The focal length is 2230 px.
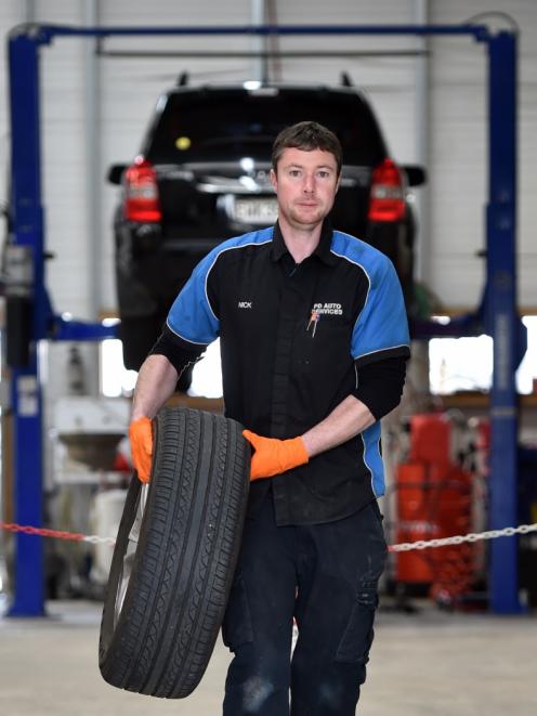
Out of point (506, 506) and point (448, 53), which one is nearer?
point (506, 506)

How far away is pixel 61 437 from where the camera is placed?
54.0 feet

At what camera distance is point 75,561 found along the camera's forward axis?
53.1 feet

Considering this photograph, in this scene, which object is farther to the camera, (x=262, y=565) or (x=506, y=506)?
(x=506, y=506)

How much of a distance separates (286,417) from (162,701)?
3987 mm

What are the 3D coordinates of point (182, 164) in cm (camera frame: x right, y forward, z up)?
(-45, 1158, 101)

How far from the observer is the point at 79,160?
24066mm

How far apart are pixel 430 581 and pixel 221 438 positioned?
9.99 metres

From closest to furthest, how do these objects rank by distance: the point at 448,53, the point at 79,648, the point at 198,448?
the point at 198,448 → the point at 79,648 → the point at 448,53

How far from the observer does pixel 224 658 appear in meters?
10.8

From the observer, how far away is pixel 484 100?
2379cm

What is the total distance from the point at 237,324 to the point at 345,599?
0.70 m

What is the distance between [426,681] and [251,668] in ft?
15.4

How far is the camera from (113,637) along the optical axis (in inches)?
198

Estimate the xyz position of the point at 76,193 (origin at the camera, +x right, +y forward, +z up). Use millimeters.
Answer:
(-2078, 24116, 1779)

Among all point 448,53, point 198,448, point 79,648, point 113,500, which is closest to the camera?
point 198,448

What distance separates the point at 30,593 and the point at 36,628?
649mm

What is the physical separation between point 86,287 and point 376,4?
4354mm

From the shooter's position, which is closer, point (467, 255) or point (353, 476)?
point (353, 476)

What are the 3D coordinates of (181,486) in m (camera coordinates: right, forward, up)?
(-0.20, 5.02, -0.29)

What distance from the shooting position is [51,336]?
13494 millimetres

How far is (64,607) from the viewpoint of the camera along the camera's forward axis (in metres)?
14.9

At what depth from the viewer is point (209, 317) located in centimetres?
543
